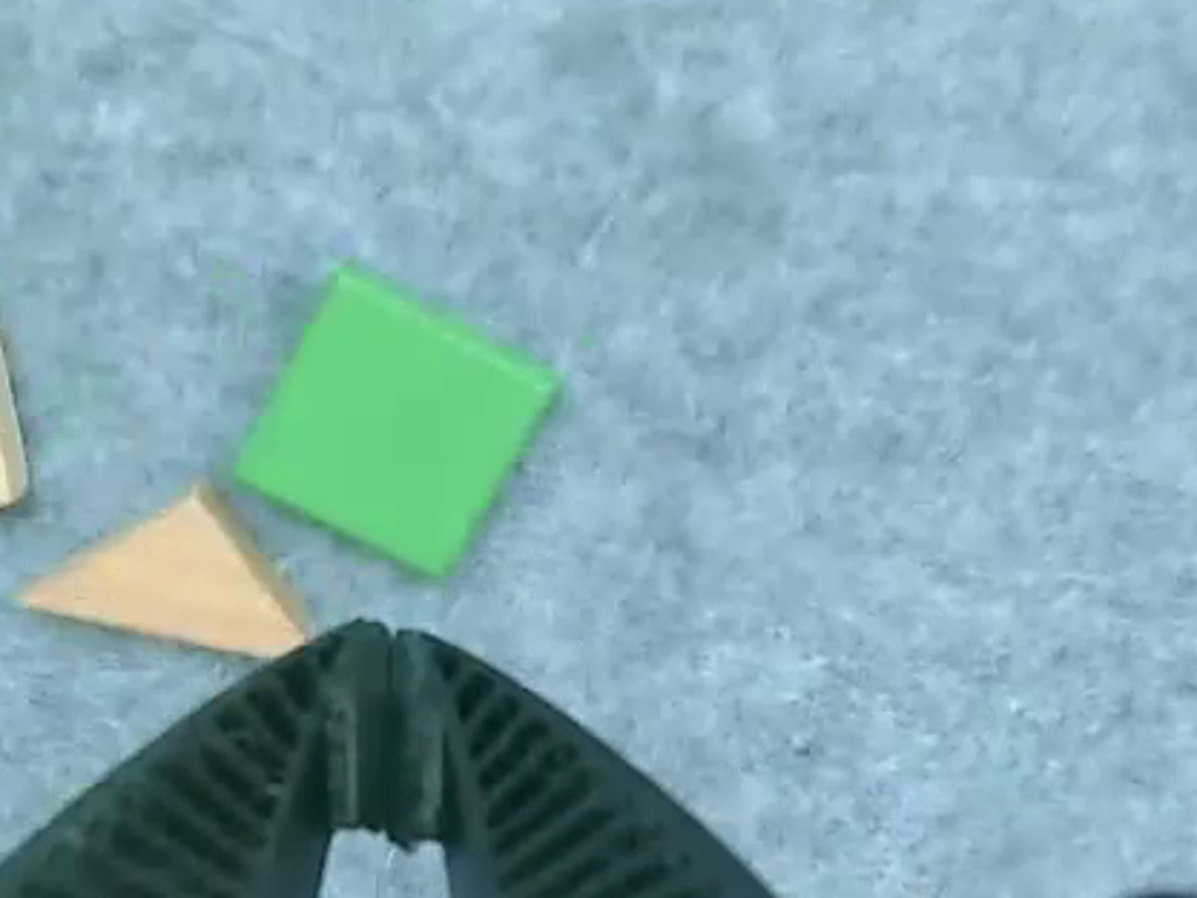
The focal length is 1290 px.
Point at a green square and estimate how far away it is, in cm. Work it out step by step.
Location: (394, 428)
Edge pixels: (288, 368), (500, 482)
Size in the image = √((500 - 288)² + (482 - 368)²) = 241 px
Physical size ≈ 3.4 cm
Depth = focal length × physical size / size in the image = 1290 × 3.4 / 241 = 18.2 cm
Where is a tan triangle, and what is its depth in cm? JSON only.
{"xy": [185, 575], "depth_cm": 19.0}
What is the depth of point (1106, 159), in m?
0.182
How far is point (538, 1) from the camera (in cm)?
17.8
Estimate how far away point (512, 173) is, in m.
0.184
